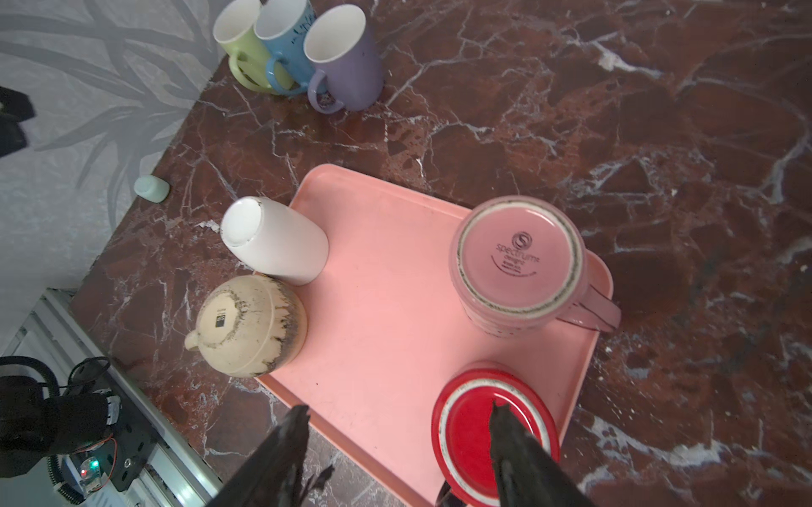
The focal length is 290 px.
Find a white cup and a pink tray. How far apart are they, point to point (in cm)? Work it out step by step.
White cup: pixel (269, 235), depth ≈ 28.5 cm
Pink tray: pixel (393, 336), depth ≈ 31.4 cm
Gap across the image ≈ 16.1 cm
Depth gap = 31.4 − 28.5 = 2.9 cm
Straight-line distance = √(gap across the image² + depth gap²) = √(16.1² + 2.9²) = 16.4 cm
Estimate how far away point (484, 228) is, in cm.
19.9
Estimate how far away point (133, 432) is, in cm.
37.1
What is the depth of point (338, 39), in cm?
39.8
